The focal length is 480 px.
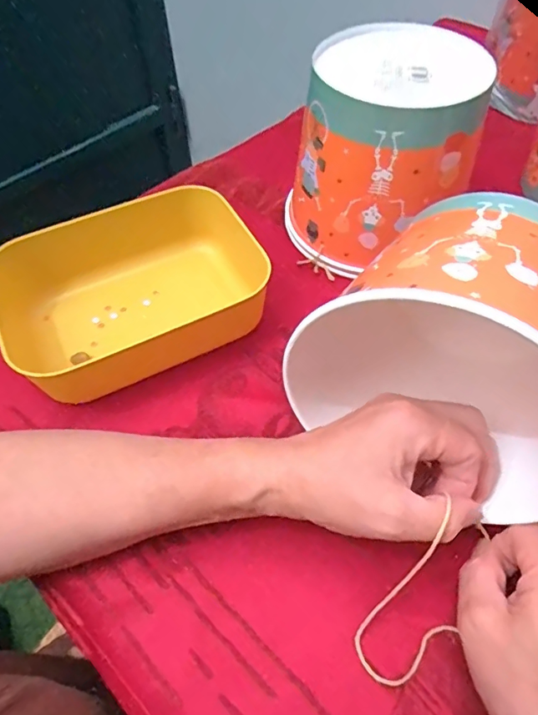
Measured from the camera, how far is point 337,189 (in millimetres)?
375

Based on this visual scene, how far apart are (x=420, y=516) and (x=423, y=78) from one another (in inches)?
12.38

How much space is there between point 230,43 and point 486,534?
1.34 metres

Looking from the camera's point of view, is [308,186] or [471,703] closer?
[471,703]

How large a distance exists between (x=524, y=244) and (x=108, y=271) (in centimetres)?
33.1

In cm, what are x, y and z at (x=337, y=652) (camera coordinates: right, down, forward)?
(3.7, 16.1, 26.1)

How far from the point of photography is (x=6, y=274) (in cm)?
38.0

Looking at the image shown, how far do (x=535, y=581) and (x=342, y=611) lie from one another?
0.336ft

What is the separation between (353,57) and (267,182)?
164mm

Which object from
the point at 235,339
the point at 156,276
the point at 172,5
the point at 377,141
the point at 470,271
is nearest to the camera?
the point at 470,271

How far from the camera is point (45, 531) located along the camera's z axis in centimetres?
25.5

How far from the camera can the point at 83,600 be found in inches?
11.18

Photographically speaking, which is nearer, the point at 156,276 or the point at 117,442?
the point at 117,442

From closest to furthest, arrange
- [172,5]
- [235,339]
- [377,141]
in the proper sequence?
1. [377,141]
2. [235,339]
3. [172,5]

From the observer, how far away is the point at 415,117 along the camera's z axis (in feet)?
1.05

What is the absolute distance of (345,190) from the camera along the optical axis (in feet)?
1.22

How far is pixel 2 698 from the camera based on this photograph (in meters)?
0.23

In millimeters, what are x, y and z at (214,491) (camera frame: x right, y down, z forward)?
(-30, 73, 260)

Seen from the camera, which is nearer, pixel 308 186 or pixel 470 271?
pixel 470 271

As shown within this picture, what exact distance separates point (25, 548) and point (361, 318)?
9.54 inches

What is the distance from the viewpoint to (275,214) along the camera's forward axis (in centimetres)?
48.2

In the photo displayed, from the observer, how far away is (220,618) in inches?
10.75

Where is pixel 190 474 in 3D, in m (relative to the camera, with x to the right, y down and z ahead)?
(-0.043, 0.064, 0.263)
